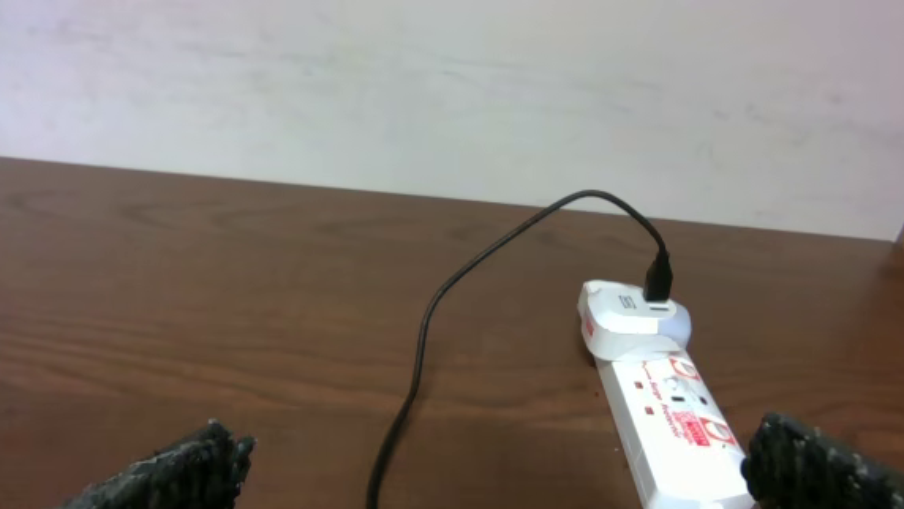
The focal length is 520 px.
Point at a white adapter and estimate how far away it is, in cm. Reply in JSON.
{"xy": [628, 310], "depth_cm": 34.1}
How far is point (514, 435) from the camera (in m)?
0.318
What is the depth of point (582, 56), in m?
0.529
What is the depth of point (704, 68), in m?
0.534
